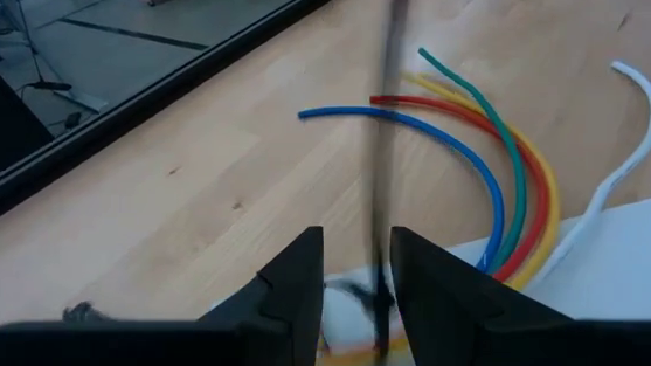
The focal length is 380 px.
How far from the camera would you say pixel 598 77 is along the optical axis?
0.251 meters

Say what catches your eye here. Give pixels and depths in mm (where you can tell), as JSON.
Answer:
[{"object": "cables", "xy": [518, 171]}, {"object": "ziptie", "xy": [382, 117], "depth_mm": 266}]

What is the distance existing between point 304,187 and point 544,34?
239 mm

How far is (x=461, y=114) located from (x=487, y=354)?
8.51 inches

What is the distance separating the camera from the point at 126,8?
3.253 metres

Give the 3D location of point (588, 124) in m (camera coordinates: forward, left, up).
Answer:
(0.222, -0.156, 0.035)

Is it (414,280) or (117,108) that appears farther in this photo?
(117,108)

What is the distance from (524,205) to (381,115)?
117mm

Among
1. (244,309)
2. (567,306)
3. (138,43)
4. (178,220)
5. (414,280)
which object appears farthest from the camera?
(138,43)

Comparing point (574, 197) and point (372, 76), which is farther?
point (372, 76)

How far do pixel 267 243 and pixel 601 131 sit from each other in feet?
0.660

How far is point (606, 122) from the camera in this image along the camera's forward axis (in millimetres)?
220

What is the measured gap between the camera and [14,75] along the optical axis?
6.965 ft

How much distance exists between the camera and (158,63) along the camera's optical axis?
7.341 feet

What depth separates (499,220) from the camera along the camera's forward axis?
18.2 cm

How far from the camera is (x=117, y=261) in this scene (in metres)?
0.219

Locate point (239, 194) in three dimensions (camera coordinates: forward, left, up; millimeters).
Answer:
(239, 55, -7)

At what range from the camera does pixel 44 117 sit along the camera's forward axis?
1937mm
